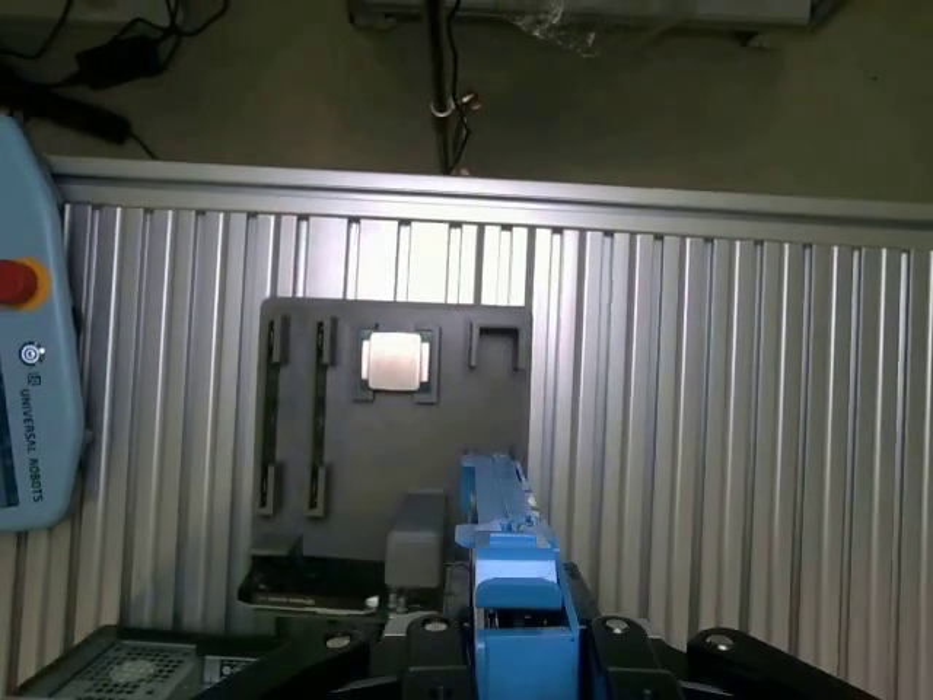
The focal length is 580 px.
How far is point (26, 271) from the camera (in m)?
0.385
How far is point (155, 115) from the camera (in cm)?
126.7
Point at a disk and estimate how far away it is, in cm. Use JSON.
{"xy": [503, 560], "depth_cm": 10.9}
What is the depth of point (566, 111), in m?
1.288
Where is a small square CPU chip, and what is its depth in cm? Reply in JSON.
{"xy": [395, 360], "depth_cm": 41.9}
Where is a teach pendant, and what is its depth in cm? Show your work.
Location: (22, 366)
Edge pixels: (42, 168), (42, 527)
Apparent size = 527 − 168 = 359 px
True size ≈ 25.3 cm
Distance from the camera = focal length × true size / apparent size = 580 × 25.3 / 359 = 40.9 cm
